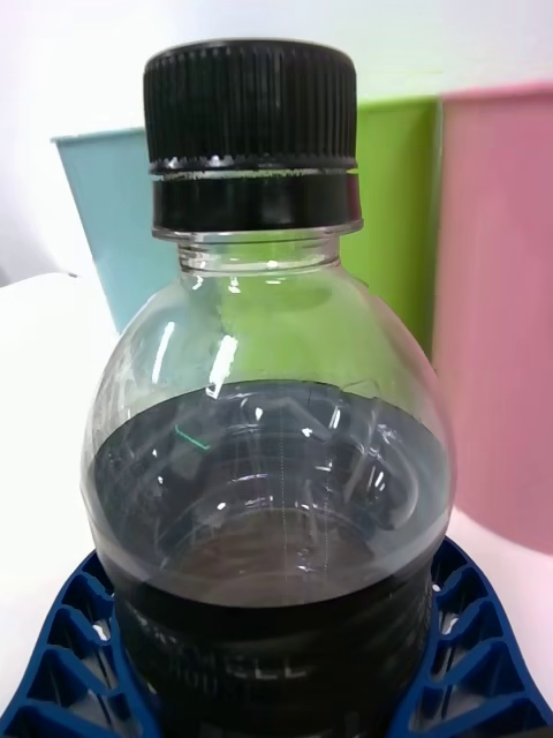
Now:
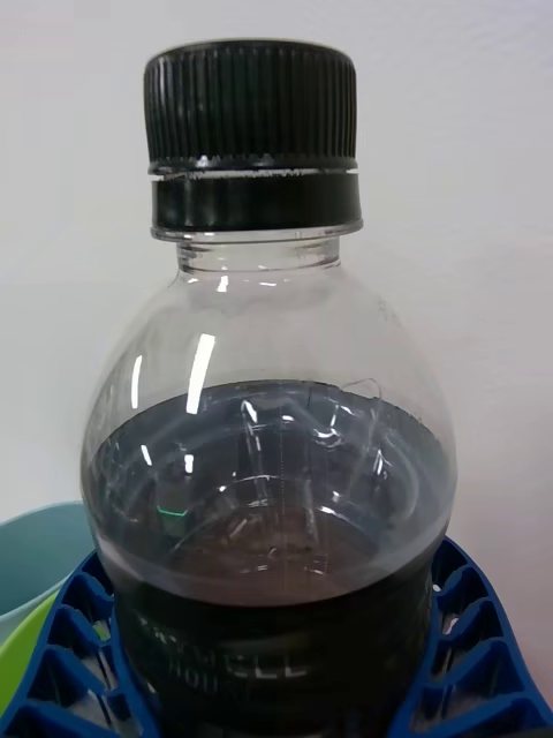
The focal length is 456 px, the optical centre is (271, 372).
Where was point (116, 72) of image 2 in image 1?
out of view
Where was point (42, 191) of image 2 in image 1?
out of view
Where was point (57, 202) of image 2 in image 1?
out of view
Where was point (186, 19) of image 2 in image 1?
out of view
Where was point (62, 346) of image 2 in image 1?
out of view
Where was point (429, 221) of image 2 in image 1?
out of view
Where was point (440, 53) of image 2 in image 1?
out of view
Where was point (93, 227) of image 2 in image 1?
out of view
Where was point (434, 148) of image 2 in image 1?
out of view
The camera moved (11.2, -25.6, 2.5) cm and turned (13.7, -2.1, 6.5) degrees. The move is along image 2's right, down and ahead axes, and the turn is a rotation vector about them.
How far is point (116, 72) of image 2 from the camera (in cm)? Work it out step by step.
In image 1: out of view, so can't triangulate
Estimated depth ≈ 29.4 cm
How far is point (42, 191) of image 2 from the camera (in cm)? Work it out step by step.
In image 1: out of view, so can't triangulate
Estimated depth ≈ 35.0 cm
